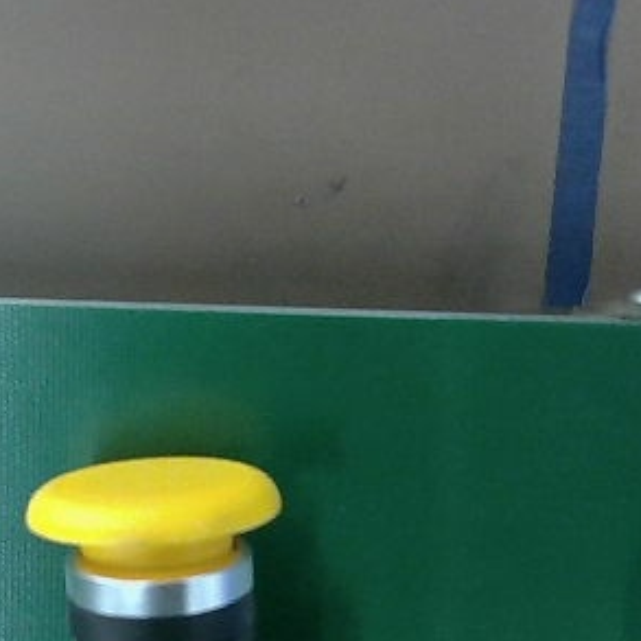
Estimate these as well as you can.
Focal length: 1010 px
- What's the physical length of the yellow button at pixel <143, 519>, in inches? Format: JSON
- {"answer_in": 1.5}
